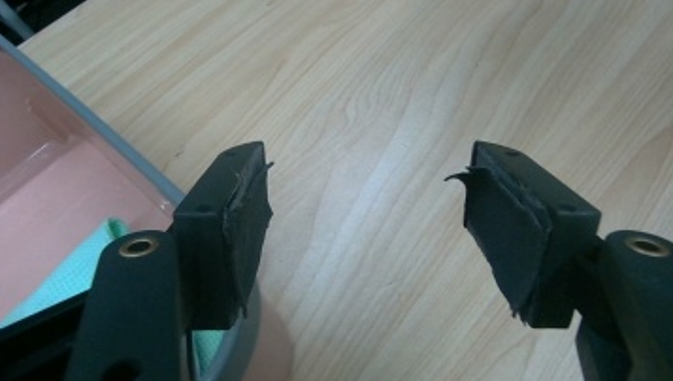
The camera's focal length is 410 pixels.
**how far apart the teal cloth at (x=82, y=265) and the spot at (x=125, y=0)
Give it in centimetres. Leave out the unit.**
29.7

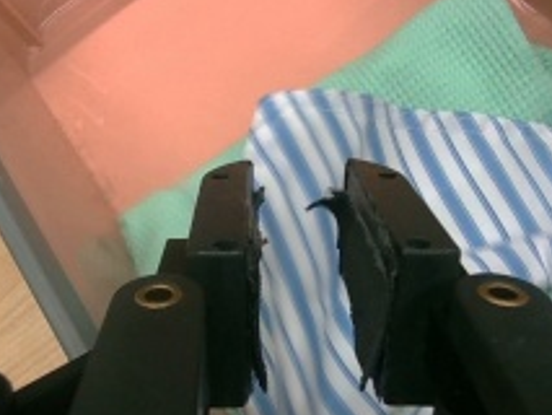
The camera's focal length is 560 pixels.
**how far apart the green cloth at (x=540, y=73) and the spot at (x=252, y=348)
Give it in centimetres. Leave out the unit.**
14.5

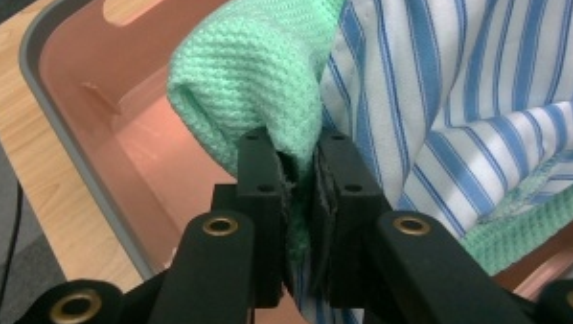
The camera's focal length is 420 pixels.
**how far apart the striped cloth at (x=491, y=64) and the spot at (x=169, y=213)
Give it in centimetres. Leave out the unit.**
20.2

